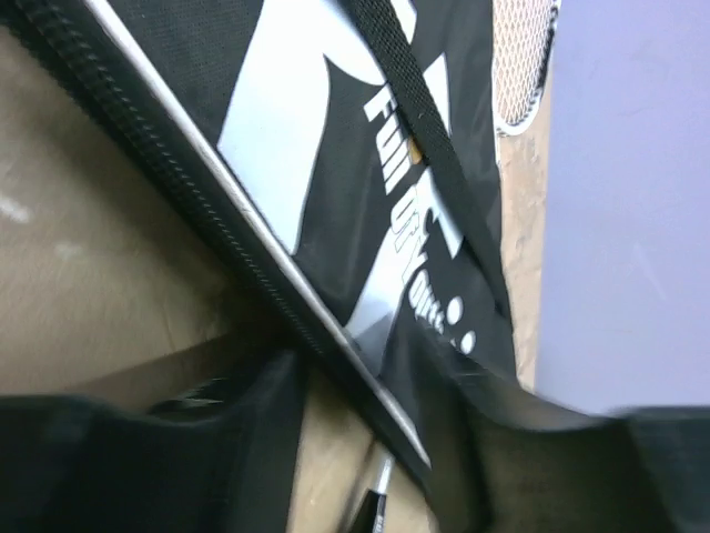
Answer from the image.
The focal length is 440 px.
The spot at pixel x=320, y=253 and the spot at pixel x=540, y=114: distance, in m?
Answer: It's about 0.336 m.
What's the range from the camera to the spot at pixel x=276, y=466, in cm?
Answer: The camera is 8.8 cm from the spot at pixel x=276, y=466.
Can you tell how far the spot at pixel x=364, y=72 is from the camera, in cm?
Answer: About 11.6 cm.
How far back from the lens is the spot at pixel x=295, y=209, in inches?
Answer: Maybe 4.1 in.
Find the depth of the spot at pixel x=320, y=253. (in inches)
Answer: It's about 4.4 in away.
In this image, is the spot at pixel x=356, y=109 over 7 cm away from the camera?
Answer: Yes.
